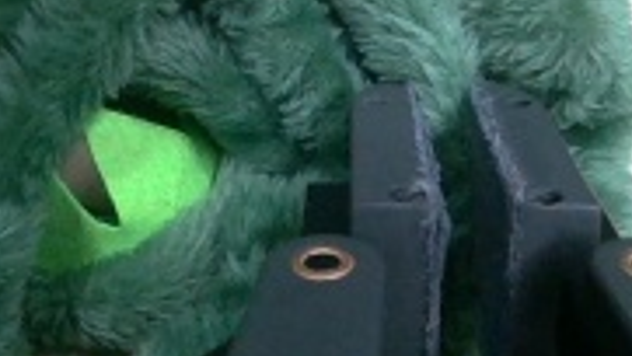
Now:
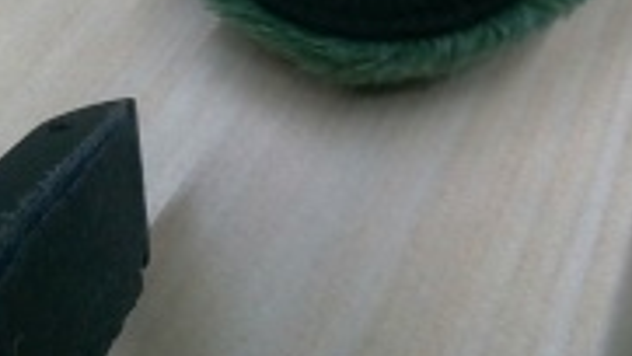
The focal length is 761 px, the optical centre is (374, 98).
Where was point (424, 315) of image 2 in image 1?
out of view
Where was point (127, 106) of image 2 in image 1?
on the gripper
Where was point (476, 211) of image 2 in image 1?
out of view
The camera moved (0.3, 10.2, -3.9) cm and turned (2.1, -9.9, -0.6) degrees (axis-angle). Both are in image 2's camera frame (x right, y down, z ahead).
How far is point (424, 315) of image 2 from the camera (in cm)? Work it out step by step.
Match in image 1: out of view, so can't triangulate
Depth ≈ 10.0 cm
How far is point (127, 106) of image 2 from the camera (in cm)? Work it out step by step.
Match in image 1: it moves with the camera, so can't triangulate
Depth ≈ 8.5 cm
